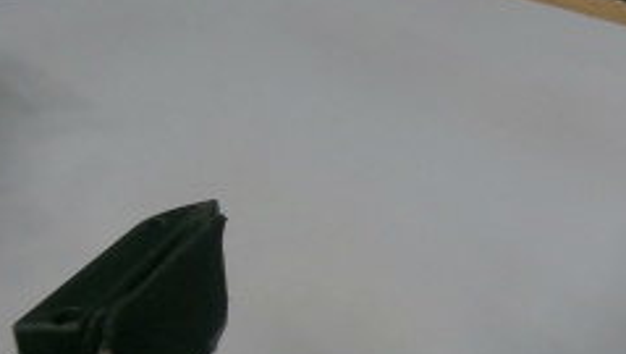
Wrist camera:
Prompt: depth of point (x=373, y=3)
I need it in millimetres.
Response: 449 millimetres.

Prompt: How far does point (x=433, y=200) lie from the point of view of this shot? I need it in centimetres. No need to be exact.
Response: 26 centimetres.

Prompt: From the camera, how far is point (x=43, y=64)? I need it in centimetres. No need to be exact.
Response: 41 centimetres.

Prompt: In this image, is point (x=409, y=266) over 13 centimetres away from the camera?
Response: Yes.

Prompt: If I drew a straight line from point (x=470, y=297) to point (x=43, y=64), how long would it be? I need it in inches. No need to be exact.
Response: 13 inches.

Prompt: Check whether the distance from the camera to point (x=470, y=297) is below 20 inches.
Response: Yes.

